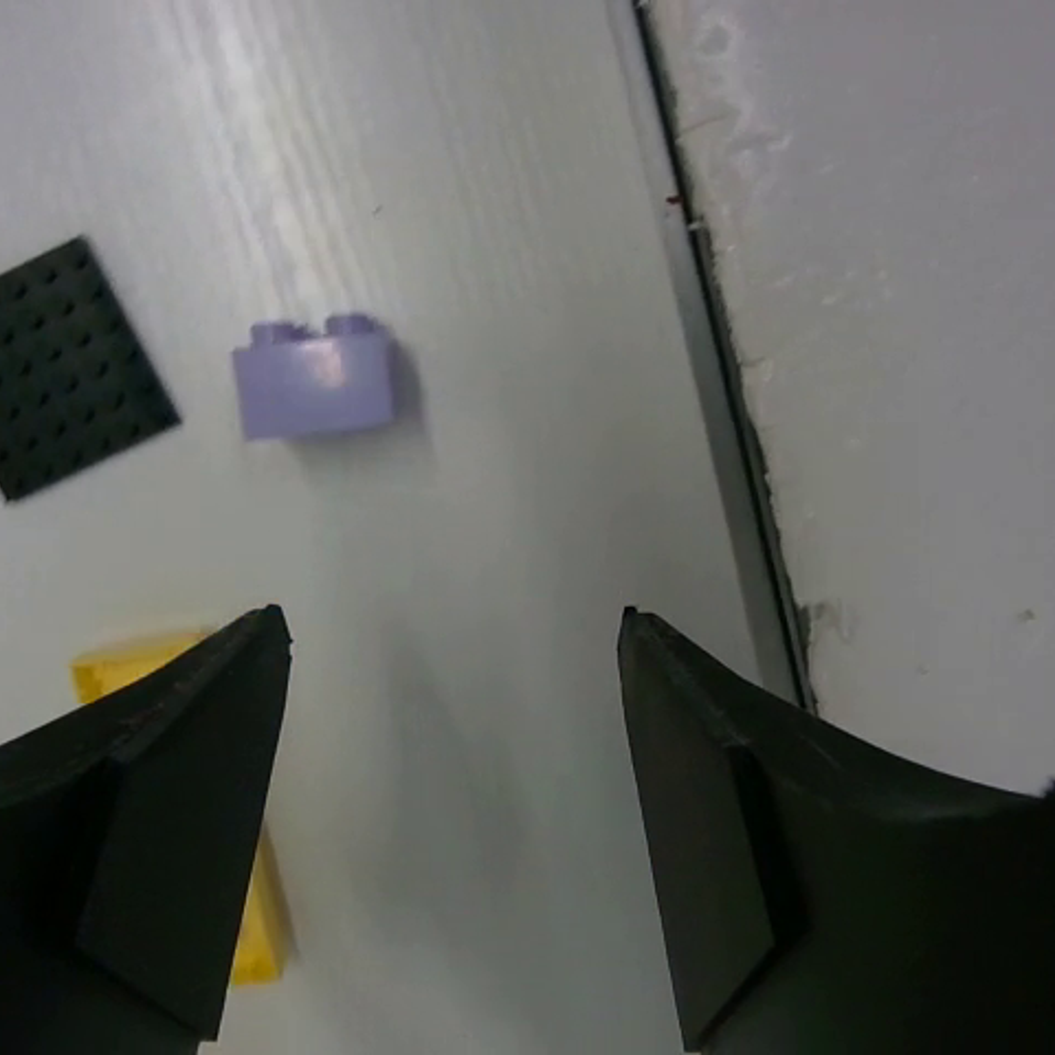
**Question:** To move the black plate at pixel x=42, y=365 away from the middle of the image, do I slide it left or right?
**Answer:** Left.

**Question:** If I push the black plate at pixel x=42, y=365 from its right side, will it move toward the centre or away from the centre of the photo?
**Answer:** Away from the centre.

